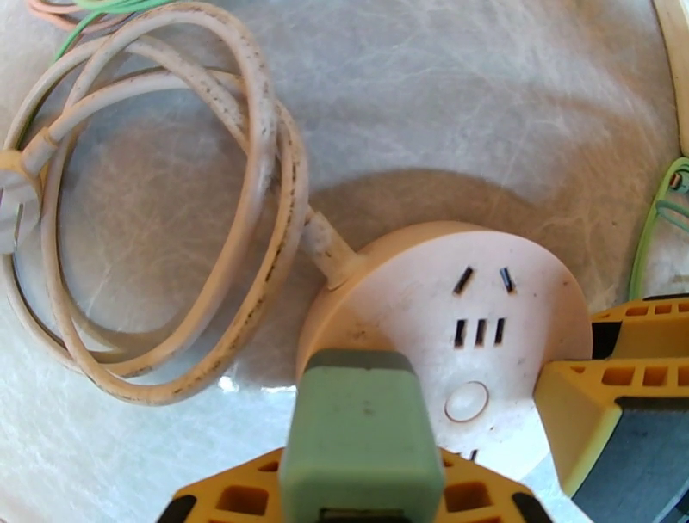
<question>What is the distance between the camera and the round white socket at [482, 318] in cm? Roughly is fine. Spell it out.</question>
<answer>nine centimetres</answer>
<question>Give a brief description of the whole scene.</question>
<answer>A round, pale power socket with a coiled, slightly dirty cord rests on a light, marbled surface. A pale green block is in front of it near the bottom, with yellow and black gripper parts around the lower edge. Thin green cords show at the upper left and right edges.</answer>
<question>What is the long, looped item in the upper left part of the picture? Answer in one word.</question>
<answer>Cable</answer>
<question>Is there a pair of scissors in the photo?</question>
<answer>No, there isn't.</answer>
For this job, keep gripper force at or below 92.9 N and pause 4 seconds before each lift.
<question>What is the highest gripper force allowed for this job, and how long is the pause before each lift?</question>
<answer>92.9 N and 4 seconds</answer>
